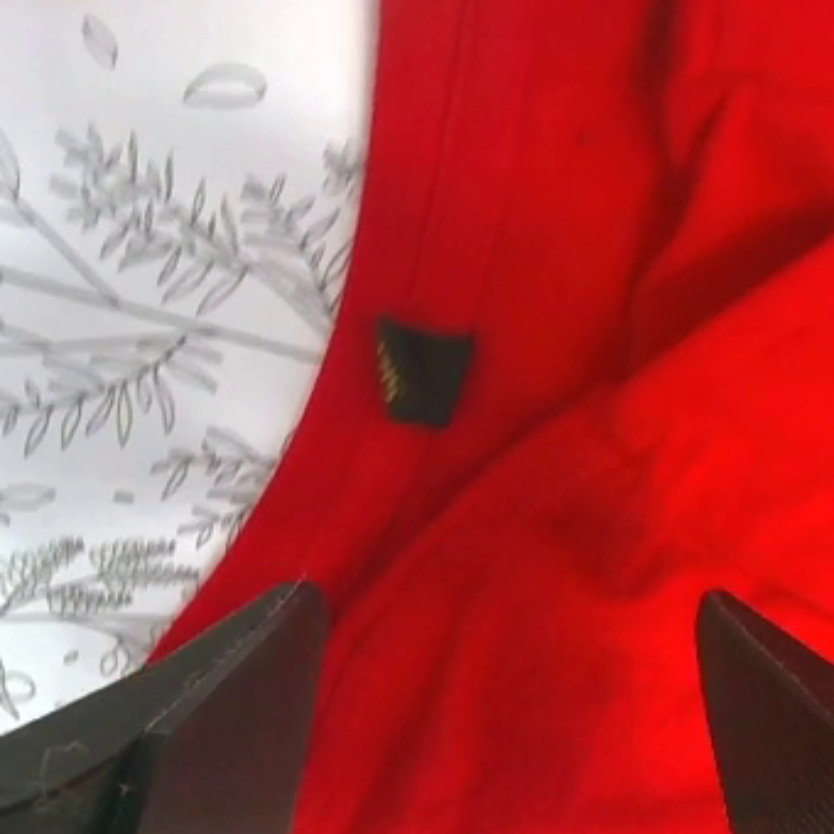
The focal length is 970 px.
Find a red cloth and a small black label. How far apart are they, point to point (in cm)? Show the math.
Red cloth: pixel (832, 214), depth ≈ 14.5 cm
Small black label: pixel (423, 366), depth ≈ 15.4 cm
Offset across the image ≈ 6.7 cm
Depth offset = 15.4 - 14.5 = 0.9 cm
Straight-line distance = √(offset across the image² + depth offset²) = √(6.7² + 0.9²) = 6.8 cm
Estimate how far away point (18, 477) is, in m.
0.162
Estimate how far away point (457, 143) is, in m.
0.145
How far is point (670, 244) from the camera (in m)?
0.147
